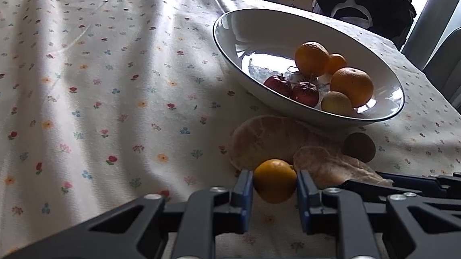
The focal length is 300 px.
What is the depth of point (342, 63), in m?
0.332
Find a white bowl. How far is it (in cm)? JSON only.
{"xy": [259, 41], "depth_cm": 33.3}
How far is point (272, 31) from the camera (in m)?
0.348
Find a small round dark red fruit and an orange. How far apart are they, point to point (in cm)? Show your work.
Small round dark red fruit: pixel (305, 92), depth ≈ 25.9 cm
Orange: pixel (355, 83), depth ≈ 27.5 cm
Offset in the image plane ≈ 5.0 cm
Depth offset = 27.5 - 25.9 = 1.6 cm
Straight-line distance = √(offset in the image plane² + depth offset²) = √(5.0² + 1.6²) = 5.2 cm
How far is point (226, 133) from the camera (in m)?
0.221
